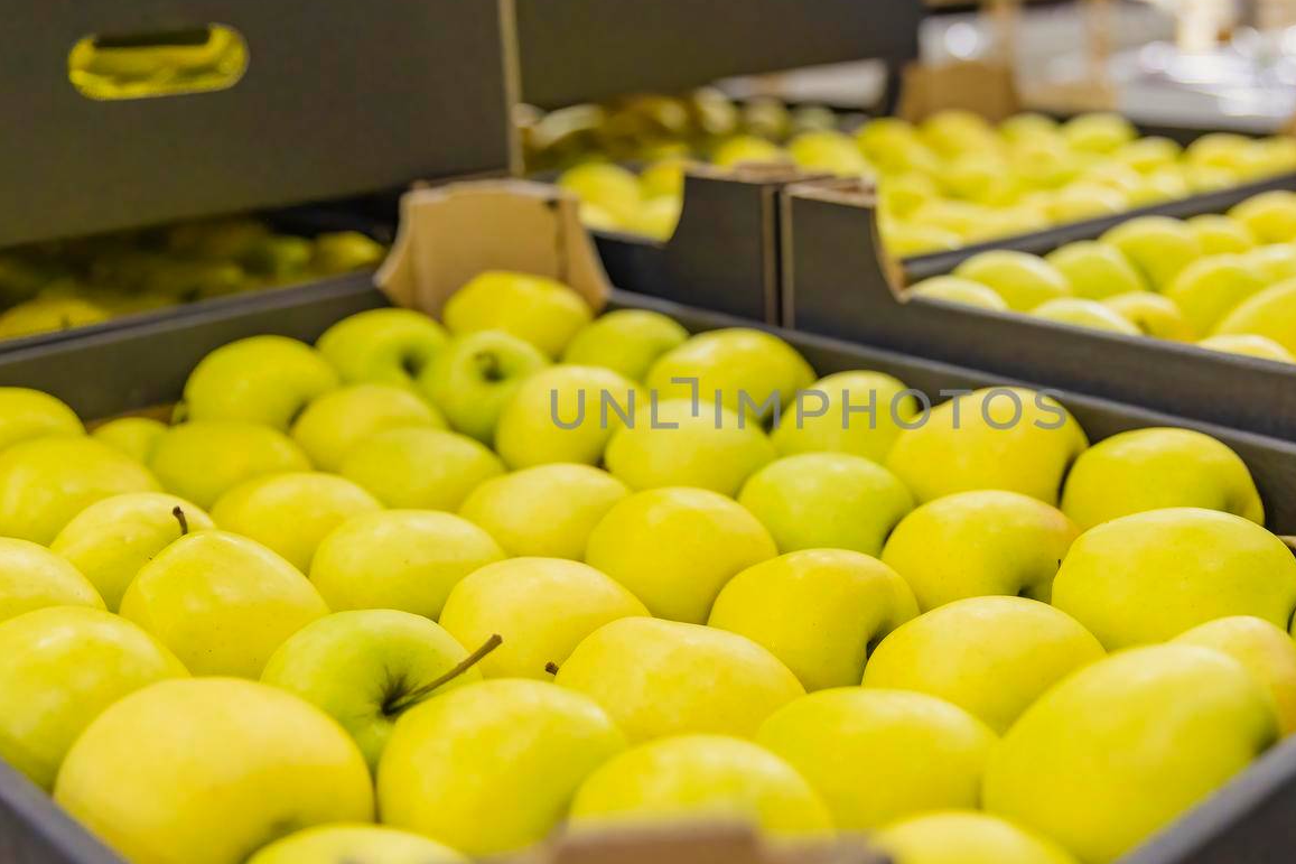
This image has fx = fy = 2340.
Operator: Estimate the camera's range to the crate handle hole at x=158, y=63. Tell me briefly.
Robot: That's 1066 mm.
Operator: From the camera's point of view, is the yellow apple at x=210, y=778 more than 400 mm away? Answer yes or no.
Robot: yes
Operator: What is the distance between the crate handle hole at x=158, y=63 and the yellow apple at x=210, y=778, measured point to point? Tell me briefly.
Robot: It's about 512 mm.
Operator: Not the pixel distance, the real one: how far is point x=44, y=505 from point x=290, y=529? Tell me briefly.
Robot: roughly 91 mm
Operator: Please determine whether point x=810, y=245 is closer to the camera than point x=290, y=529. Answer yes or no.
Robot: no
